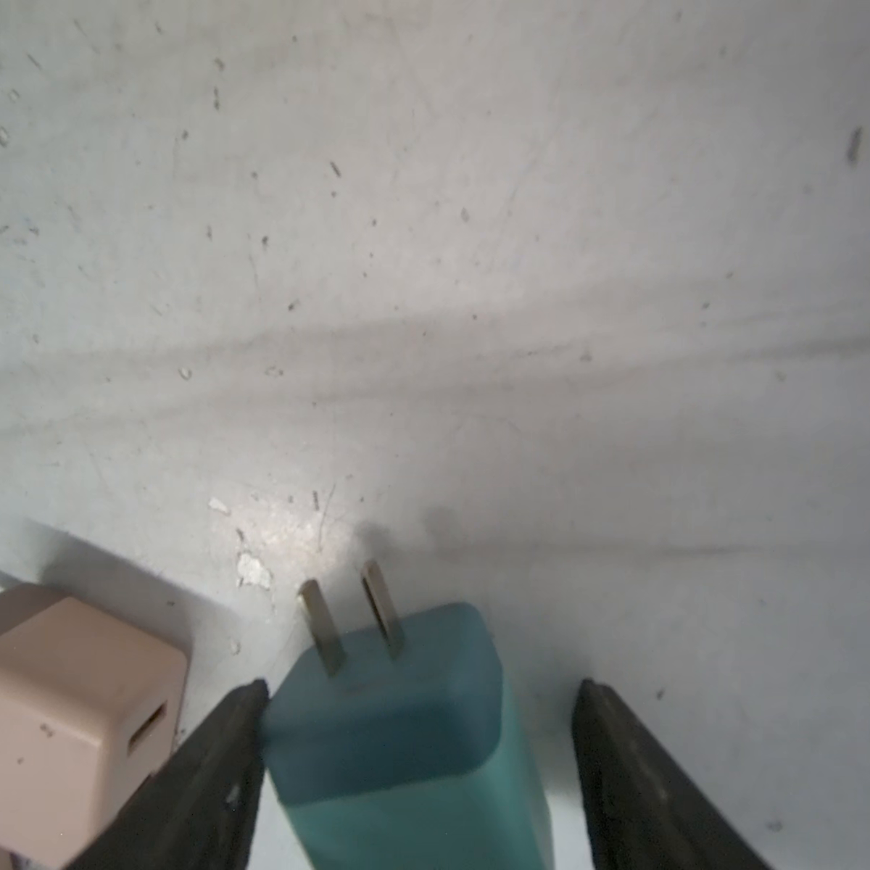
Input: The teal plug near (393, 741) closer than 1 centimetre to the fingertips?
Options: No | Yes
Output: No
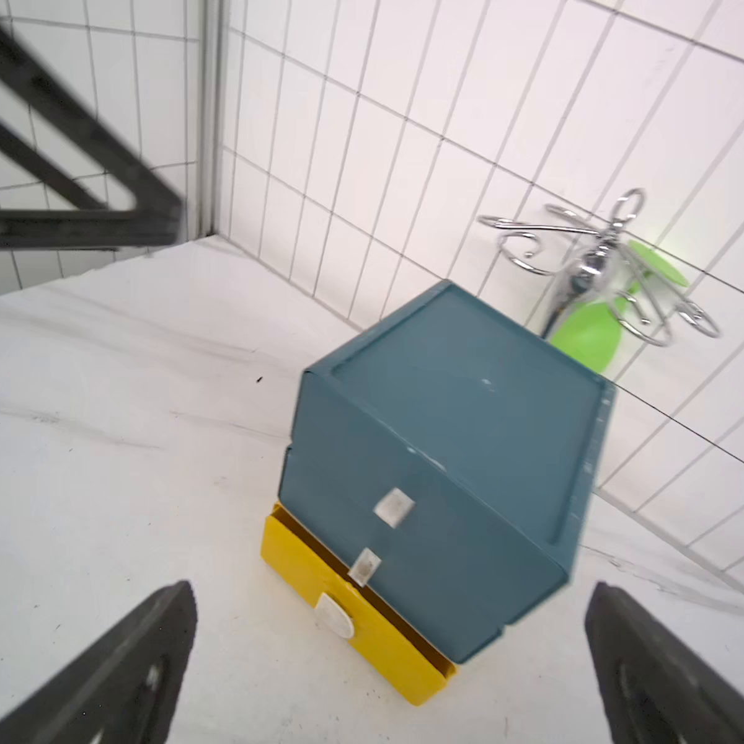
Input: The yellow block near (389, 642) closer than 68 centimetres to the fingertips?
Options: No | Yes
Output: Yes
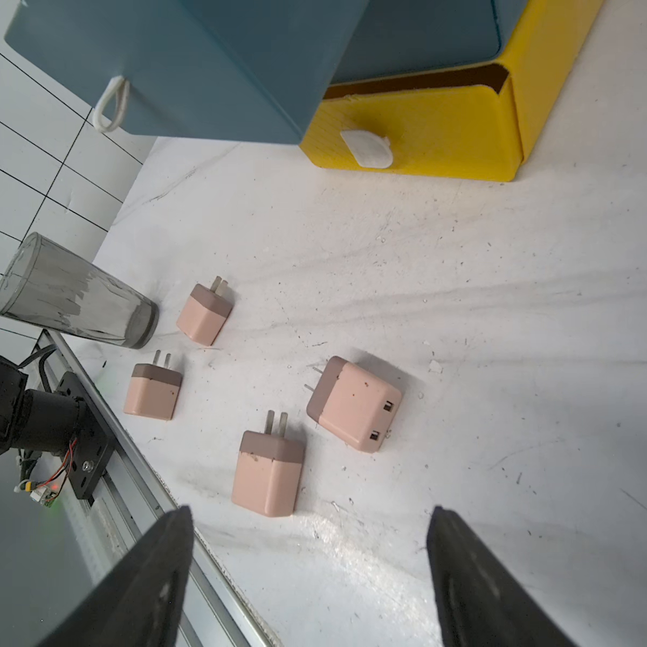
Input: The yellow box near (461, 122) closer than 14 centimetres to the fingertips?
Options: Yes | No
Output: No
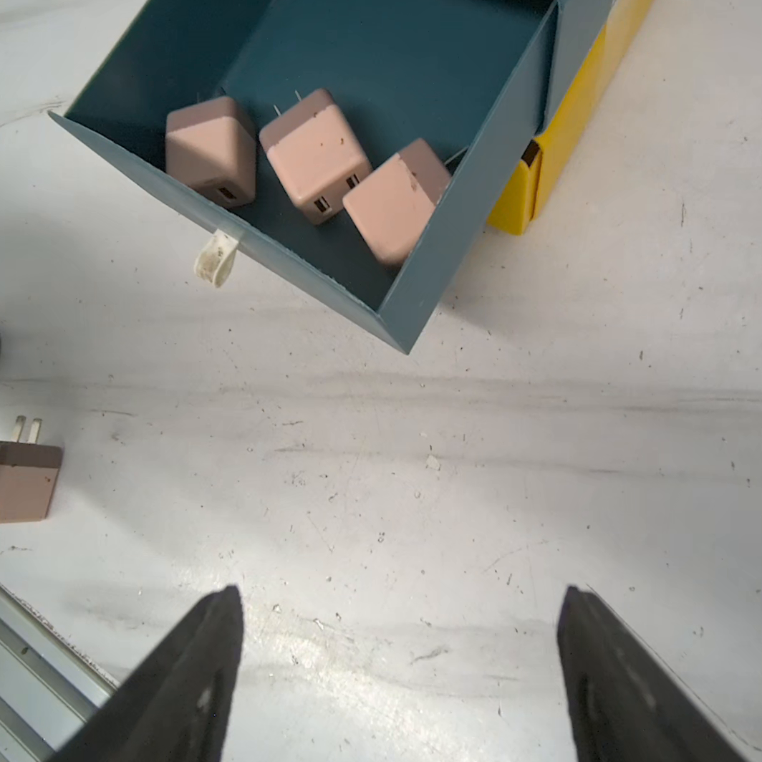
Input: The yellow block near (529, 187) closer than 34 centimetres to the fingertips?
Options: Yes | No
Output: Yes
